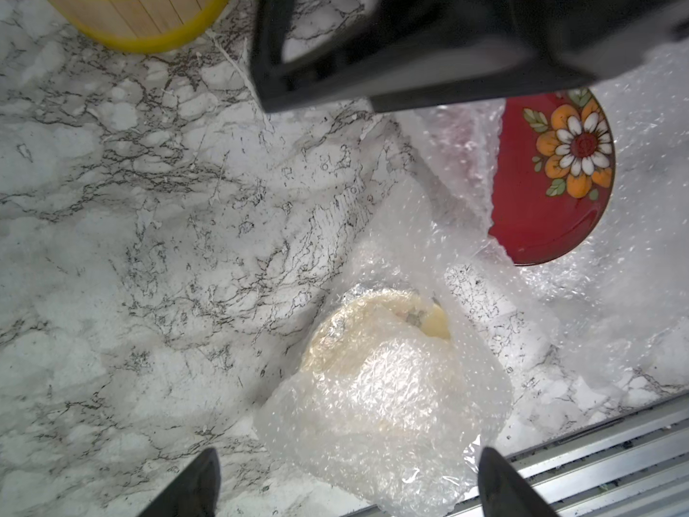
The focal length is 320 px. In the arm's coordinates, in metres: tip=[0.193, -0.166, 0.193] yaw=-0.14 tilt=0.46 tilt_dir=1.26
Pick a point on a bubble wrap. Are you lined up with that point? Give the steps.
Bubble wrap: pixel (397, 392)
Going straight down, the gripper lands at: (324, 344)
Error right in the picture ≈ 0.050 m
Error up in the picture ≈ -0.026 m
Picture right, in the arm's axes = (cos(yaw), sin(yaw)) = (cos(-0.14), sin(-0.14)) = (0.990, -0.140)
Picture up, in the arm's axes = (-sin(yaw), cos(yaw)) = (0.140, 0.990)
Move = error right * picture right + error up * picture up = 0.050 * (0.990, -0.140) + (-0.026) * (0.140, 0.990) = (0.046, -0.033) m
Goal = tip + move = (0.193, -0.166) + (0.046, -0.033) = (0.239, -0.199) m
Distance to move = sqrt(0.046^2 + (-0.033)^2) = 0.057 m
Lined up (within 0.02 m)? 0.057 >= 0.02, so no
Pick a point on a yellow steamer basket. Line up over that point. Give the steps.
Yellow steamer basket: pixel (141, 19)
Going straight down, the gripper lands at: (324, 344)
Error right in the picture ≈ -0.134 m
Error up in the picture ≈ 0.228 m
Picture right, in the arm's axes = (cos(yaw), sin(yaw)) = (cos(-0.14), sin(-0.14)) = (0.990, -0.140)
Picture up, in the arm's axes = (-sin(yaw), cos(yaw)) = (0.140, 0.990)
Move = error right * picture right + error up * picture up = -0.134 * (0.990, -0.140) + 0.228 * (0.140, 0.990) = (-0.101, 0.244) m
Goal = tip + move = (0.193, -0.166) + (-0.101, 0.244) = (0.092, 0.078) m
Distance to move = sqrt((-0.101)^2 + 0.244^2) = 0.264 m
Lined up already (within 0.02 m)? 0.264 >= 0.02, so no
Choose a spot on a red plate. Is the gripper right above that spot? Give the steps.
Red plate: pixel (554, 176)
Going straight down, the gripper lands at: (324, 344)
Error right in the picture ≈ 0.200 m
Error up in the picture ≈ 0.131 m
Picture right, in the arm's axes = (cos(yaw), sin(yaw)) = (cos(-0.14), sin(-0.14)) = (0.990, -0.140)
Picture up, in the arm's axes = (-sin(yaw), cos(yaw)) = (0.140, 0.990)
Move = error right * picture right + error up * picture up = 0.200 * (0.990, -0.140) + 0.131 * (0.140, 0.990) = (0.216, 0.102) m
Goal = tip + move = (0.193, -0.166) + (0.216, 0.102) = (0.409, -0.064) m
Distance to move = sqrt(0.216^2 + 0.102^2) = 0.239 m
Lined up (within 0.02 m)? 0.239 >= 0.02, so no
